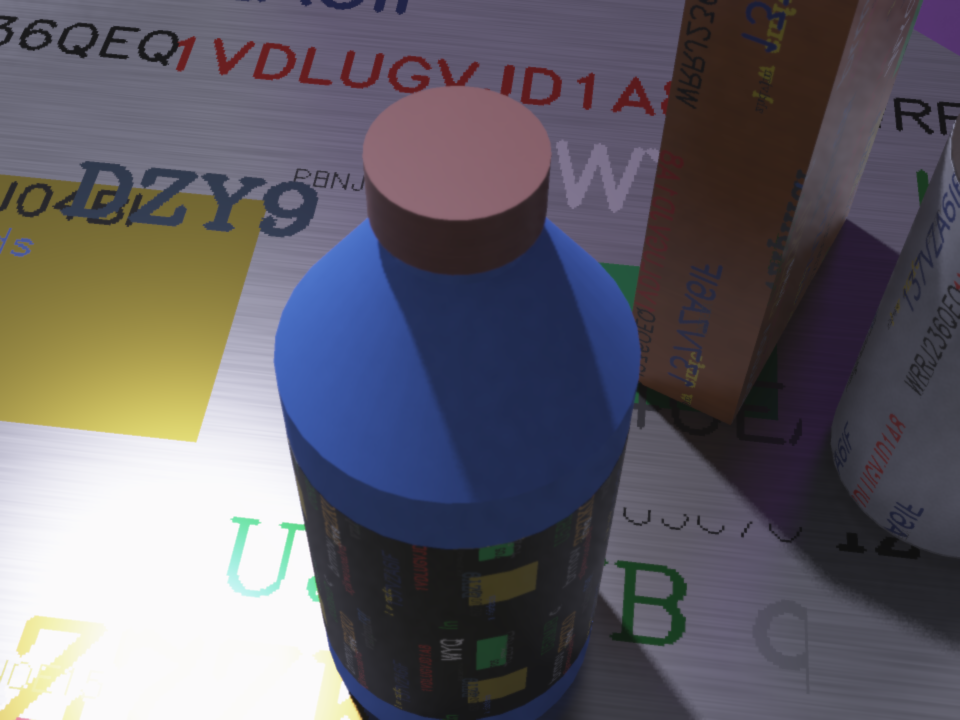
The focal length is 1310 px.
Prompt: What's the camera's distance to the bottle at column 457, row 419? Measure in mm. Answer in JSON.
Response: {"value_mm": 223}

Prompt: What's the camera's distance to the spot at pixel column 483, row 448? Measure in mm. Answer in JSON.
Response: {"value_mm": 225}

Prompt: Guess how far the spot at pixel column 178, row 488 is from the lens. Measure in mm. Answer in JSON.
Response: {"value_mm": 364}

Prompt: which is nearer, the spot at pixel column 701, row 239 or the spot at pixel column 616, row 322
Answer in JSON.
Response: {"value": "spot at pixel column 616, row 322"}

